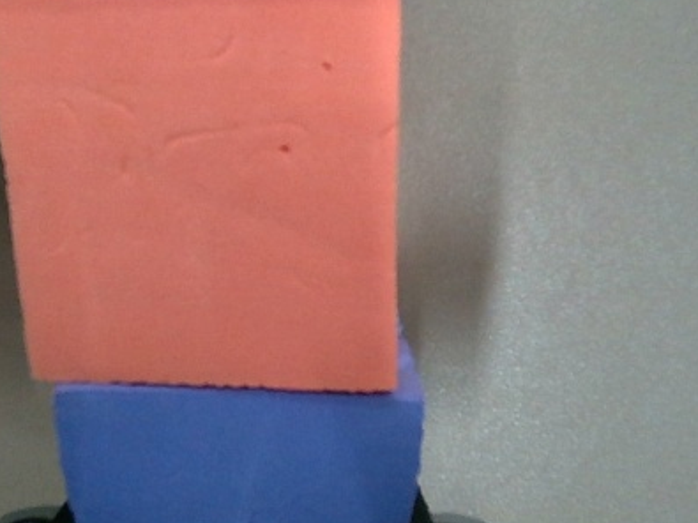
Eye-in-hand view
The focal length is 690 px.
| the surface at x=644, y=85 camera distance | 14.8 centimetres. |
| shallower of the surface at x=389, y=492 and the surface at x=637, y=106 | The surface at x=389, y=492. |
| sensor-to-surface at x=502, y=242 distance | 15.8 centimetres. |
| depth at the surface at x=603, y=490 | 17.4 centimetres. |
